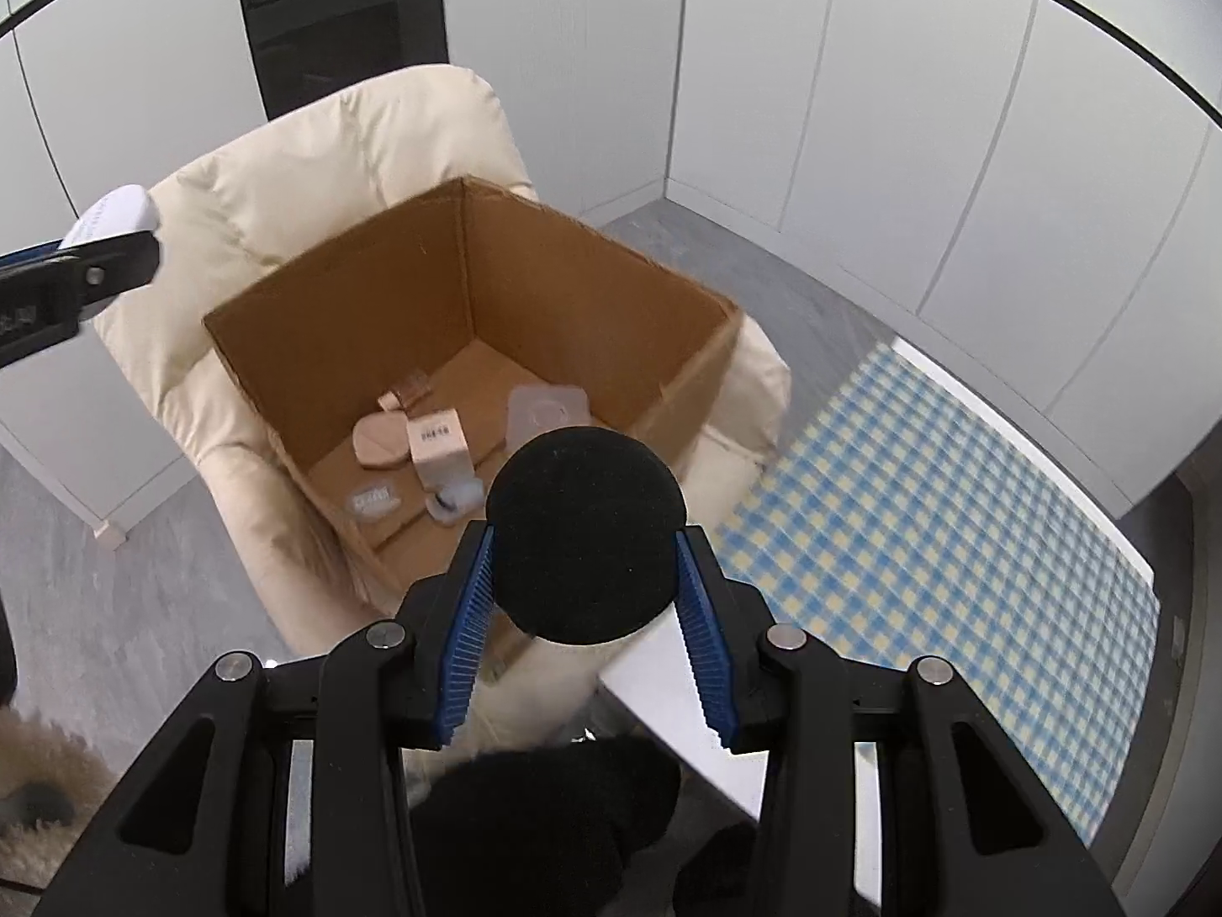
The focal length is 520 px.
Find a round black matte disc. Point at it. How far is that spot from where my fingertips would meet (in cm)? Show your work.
Where the fingertips would meet: at (584, 551), depth: about 12.9 cm
Round black matte disc: at (584, 506), depth: about 12.0 cm
Ahead = object depth - fingertip depth = 12.0 - 12.9 = -0.9 cm
Right of the fingertips: about 0.0 cm
Down from the fingertips: about -1.4 cm
Total distance = sqrt(ahead^2 + right^2 + down^2) = sqrt((-0.9)^2 + 0.0^2 + (-1.4)^2) = 1.7 cm
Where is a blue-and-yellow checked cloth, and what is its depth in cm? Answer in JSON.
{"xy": [901, 532], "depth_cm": 41.6}
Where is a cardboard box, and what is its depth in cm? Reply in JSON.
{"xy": [476, 285], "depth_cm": 53.8}
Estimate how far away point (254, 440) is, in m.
0.41
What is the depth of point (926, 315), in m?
1.15
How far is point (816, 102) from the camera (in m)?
1.05
